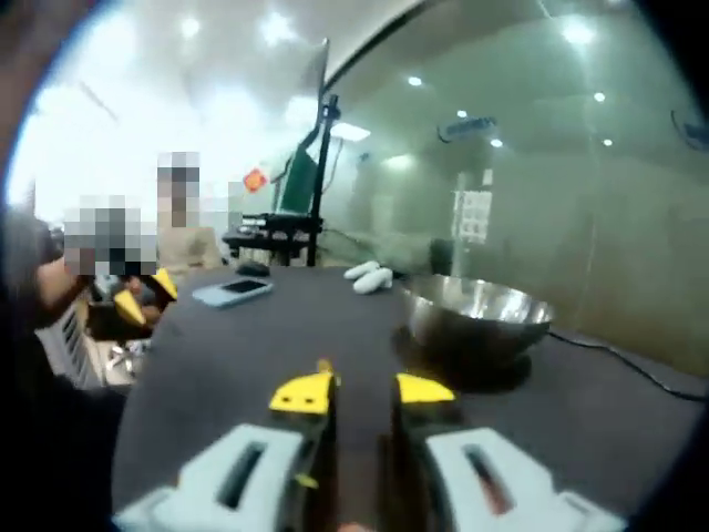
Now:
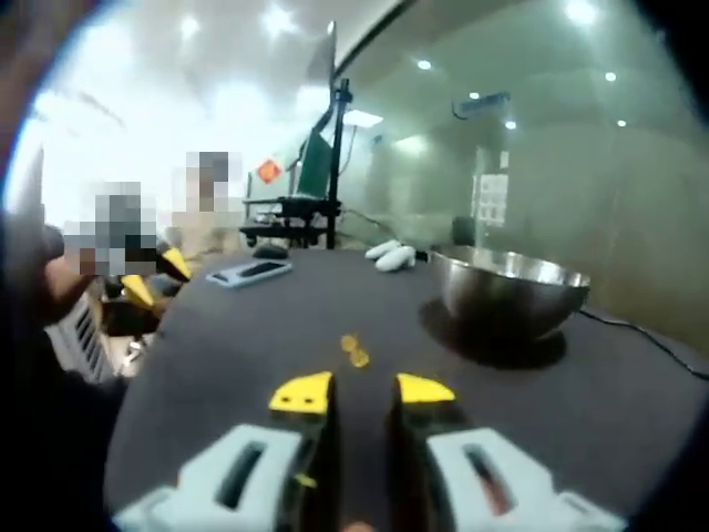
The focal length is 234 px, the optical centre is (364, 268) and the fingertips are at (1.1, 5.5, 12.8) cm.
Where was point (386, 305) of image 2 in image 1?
[360, 330]
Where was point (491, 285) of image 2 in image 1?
[452, 323]
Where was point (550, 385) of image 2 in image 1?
[517, 405]
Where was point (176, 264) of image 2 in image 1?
[163, 283]
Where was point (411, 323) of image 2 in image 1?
[384, 347]
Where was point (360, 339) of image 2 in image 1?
[333, 363]
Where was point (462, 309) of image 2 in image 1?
[427, 341]
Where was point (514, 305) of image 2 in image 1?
[475, 340]
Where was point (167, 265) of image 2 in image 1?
[154, 283]
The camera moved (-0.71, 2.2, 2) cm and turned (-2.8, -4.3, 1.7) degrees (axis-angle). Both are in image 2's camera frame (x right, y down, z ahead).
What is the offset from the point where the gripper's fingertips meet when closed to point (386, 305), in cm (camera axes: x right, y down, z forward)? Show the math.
Match in image 1: (360, 330)
Lens distortion: small
With the camera's turn undone = (360, 330) rotated by (2.8, 4.3, -1.7) degrees = (379, 318)
Parallax in y = 318 − 305 = 13 px
Pixels from centre = 318 − 268 = 50 px
Depth = (focal length × move down − pixels from centre × move ahead) / parallax = (234 × 2.2 − 50 × 2) / 13 = (514.8 − 100) / 13 = 414.8 / 13 = 31.9 cm
Right of the camera = (x − centre x) × depth / focal length = (386 − 364) × 31.9 / 234 = 3.0 cm
Down from the camera = (y − centre y) × depth / focal length = (305 − 268) × 31.9 / 234 = 5.0 cm
From the fingertips = (right, down, depth) − fingertips = (3.0, 5.0, 31.9) − (1.1, 5.5, 12.8) = (1.9, -0.5, 19.1) cm
If I closed now, would that point be between the fingertips? no
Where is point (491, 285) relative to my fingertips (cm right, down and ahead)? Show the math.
Match in image 1: (452, 323)
Lens distortion: too large to triangulate
Depth by eye ≈ 16.5 cm
Right of the camera ≈ 10.0 cm
Down from the camera ≈ 1.3 cm
From the fingertips = (right, down, depth) − fingertips = (10.0, 1.3, 16.5) − (1.1, 5.5, 12.8) = (8.9, -4.2, 3.7) cm
If I closed now, would that point be between the fingertips? no
